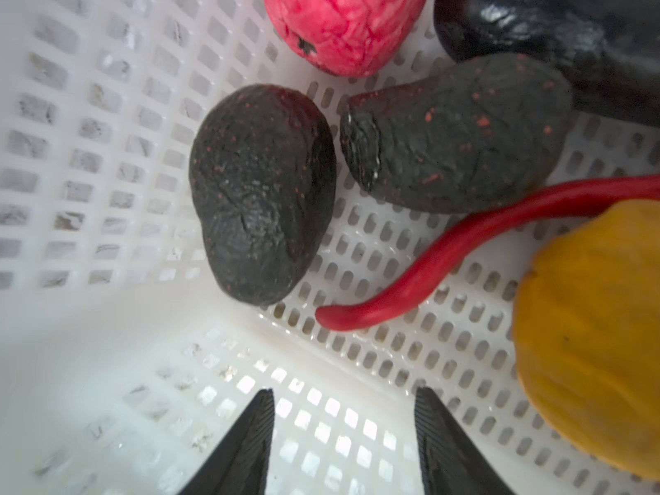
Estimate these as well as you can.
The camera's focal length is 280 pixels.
(1) Compared with the jaws, is the basket seen at (x=84, y=172) on the left or the right?
Solution: Left.
(2) Compared with the jaws, is the avocado seen at (x=262, y=192) on the left or the right?
Solution: Left.
(3) I need the approach-axis distance from the fingertips to the basket seen at (x=84, y=172).
Solution: Roughly 3.9 cm.
